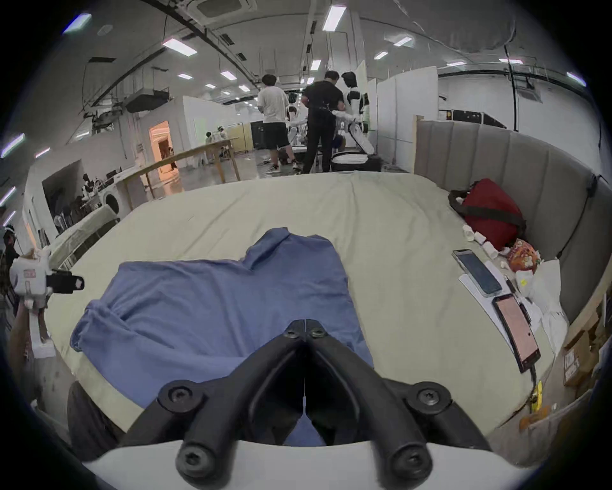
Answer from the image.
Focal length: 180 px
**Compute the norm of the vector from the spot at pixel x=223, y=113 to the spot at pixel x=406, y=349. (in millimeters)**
They're about 8461 millimeters apart.

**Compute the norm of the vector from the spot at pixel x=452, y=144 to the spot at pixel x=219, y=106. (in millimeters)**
They're about 8315 millimeters apart.

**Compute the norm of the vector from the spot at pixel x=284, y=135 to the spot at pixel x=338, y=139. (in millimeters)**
They're about 984 millimeters apart.

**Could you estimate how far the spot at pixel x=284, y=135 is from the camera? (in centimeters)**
235.1 centimeters, roughly.

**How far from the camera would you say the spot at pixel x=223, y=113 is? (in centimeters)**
Close to 559.1 centimeters.

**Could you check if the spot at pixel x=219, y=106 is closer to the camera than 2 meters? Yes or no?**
no

